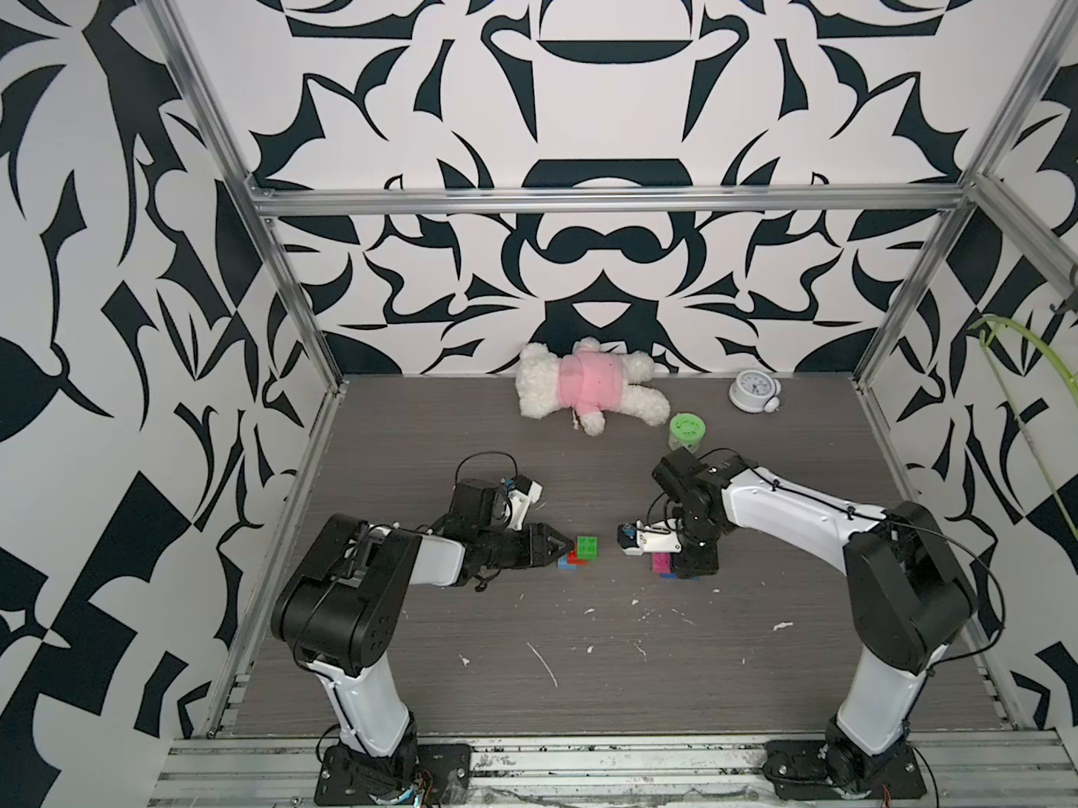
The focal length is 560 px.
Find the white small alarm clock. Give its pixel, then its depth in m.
(755, 391), 1.160 m
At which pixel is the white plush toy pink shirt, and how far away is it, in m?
(588, 383), 1.098 m
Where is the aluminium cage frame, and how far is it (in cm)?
(1011, 807), 73.5 cm
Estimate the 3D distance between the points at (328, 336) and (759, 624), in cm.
100.4
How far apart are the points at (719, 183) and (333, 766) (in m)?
1.060
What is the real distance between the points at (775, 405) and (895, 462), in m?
0.273
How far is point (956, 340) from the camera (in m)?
0.991
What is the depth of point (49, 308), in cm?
59.9
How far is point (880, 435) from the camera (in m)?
1.190
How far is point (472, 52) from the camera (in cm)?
79.1
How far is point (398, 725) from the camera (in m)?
0.646
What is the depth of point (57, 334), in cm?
60.7
